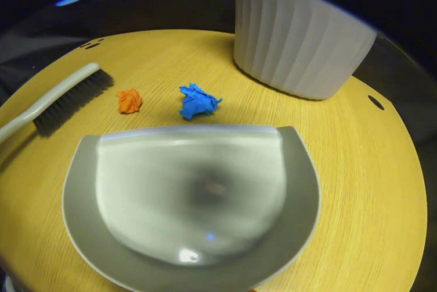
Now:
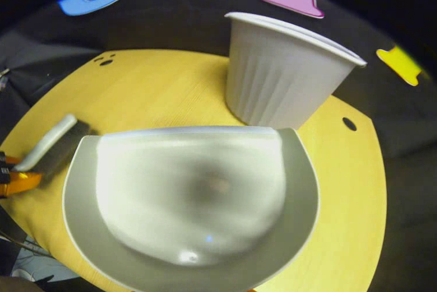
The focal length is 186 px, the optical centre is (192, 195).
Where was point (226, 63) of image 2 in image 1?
[231, 36]
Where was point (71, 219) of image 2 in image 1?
moved
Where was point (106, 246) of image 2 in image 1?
moved
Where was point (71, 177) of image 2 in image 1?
moved
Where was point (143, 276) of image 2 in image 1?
moved
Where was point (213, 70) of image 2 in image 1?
[215, 42]
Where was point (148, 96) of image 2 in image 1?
[137, 66]
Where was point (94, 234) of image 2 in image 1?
moved
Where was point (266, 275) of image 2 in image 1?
on the gripper
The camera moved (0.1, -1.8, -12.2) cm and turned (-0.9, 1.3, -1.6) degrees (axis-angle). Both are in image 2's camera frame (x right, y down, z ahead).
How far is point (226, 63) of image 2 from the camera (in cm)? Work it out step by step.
In image 1: (231, 36)
Lens distortion: too large to triangulate
Depth by eye ≈ 43.5 cm
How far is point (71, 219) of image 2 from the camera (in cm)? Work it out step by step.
In image 1: it moved, so can't triangulate
Depth by eye ≈ 12.3 cm
